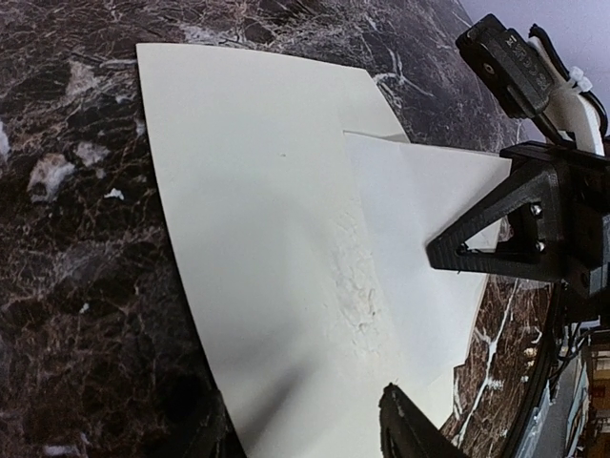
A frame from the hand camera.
Question: From the camera's point of view, is the spot at 317,197 or the spot at 404,207 farther away?
Answer: spot at 404,207

Question: How much further away from here is the spot at 283,257 than the spot at 47,260? Give it in millimeters.
Answer: 45

Question: is the spot at 390,208 more distant from the lens than the spot at 22,293
Answer: Yes

Question: Camera-to-spot at 435,102 range? Give it in millimeters.
Answer: 229

